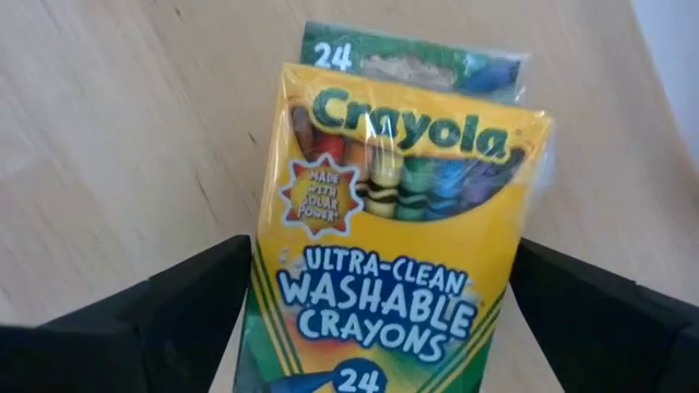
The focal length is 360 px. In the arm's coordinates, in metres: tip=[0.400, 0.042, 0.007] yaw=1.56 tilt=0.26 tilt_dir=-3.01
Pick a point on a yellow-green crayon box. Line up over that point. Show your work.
Yellow-green crayon box: pixel (393, 207)
Where the gripper would land: (380, 256)
Offset right in the picture ≈ 0.001 m
Offset up in the picture ≈ 0.018 m
Picture right, in the arm's axes = (cos(yaw), sin(yaw)) = (cos(1.56), sin(1.56)) = (0.011, 1.000)
Picture up, in the arm's axes = (-sin(yaw), cos(yaw)) = (-1.000, 0.011)
Move = offset right × picture right + offset up × picture up = 0.001 × (0.011, 1.000) + 0.018 × (-1.000, 0.011) = (-0.018, 0.001) m
New position = tip + move = (0.400, 0.042) + (-0.018, 0.001) = (0.382, 0.043) m
Distance to move = √((-0.018)² + 0.001²) = 0.018 m
Already lined up (within 0.02 m)? 0.018 < 0.02, so yes
